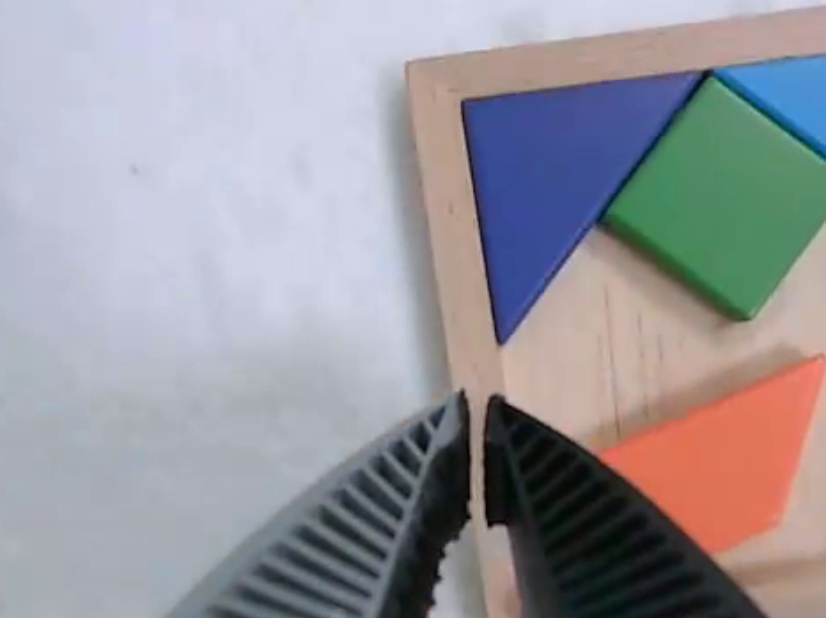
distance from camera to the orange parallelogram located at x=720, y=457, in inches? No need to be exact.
Estimated at 6 in.
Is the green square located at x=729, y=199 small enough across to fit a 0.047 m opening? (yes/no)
Yes
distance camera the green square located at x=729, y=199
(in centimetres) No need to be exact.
Close to 15 cm.
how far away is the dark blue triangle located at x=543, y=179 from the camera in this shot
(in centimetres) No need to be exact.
Looks like 15 cm.
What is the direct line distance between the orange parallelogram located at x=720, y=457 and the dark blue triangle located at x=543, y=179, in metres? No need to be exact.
Somewhere around 0.06 m.
